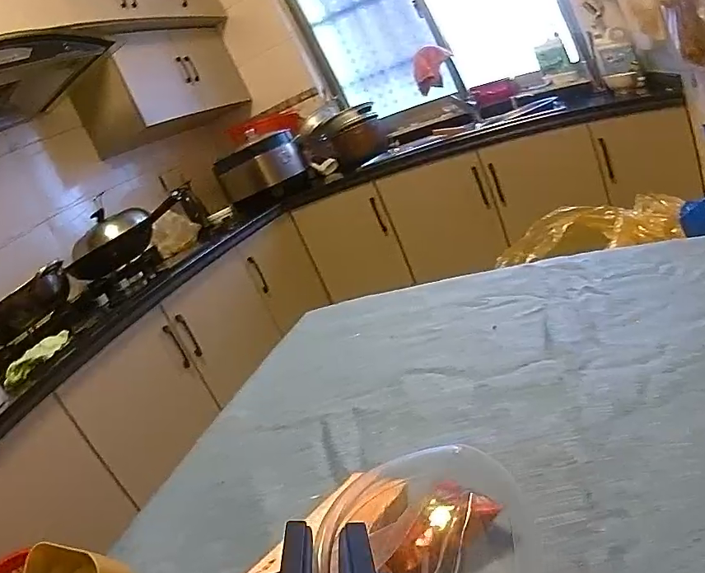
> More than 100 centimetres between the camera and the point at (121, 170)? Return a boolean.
True
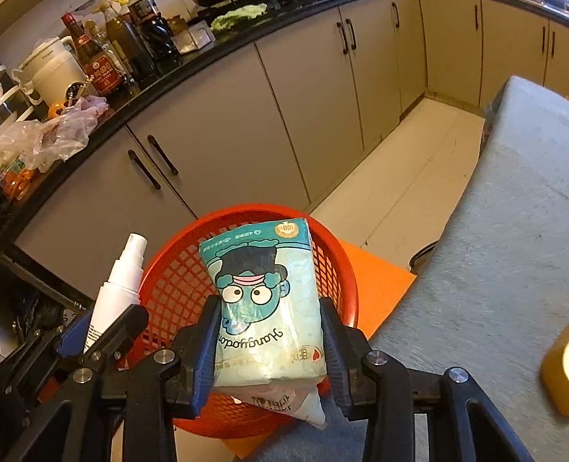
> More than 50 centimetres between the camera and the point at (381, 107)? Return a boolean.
True
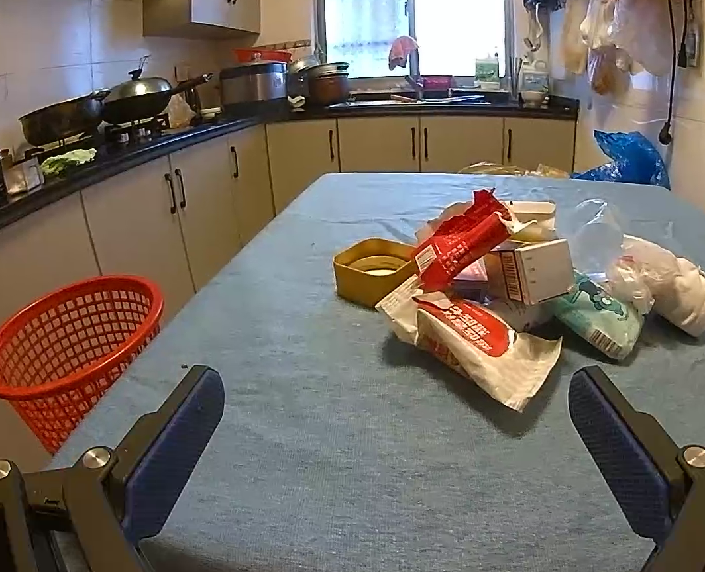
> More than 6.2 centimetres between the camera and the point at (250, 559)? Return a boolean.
True
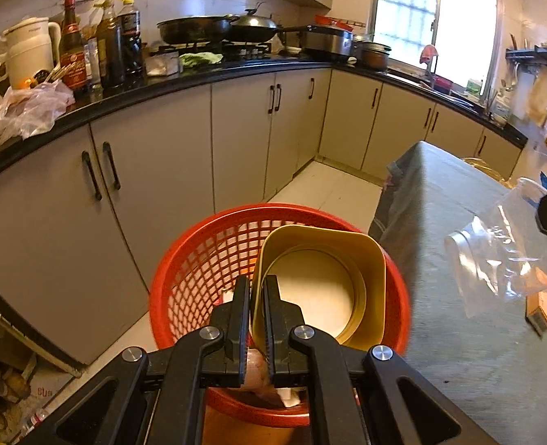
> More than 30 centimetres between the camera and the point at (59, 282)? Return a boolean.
True
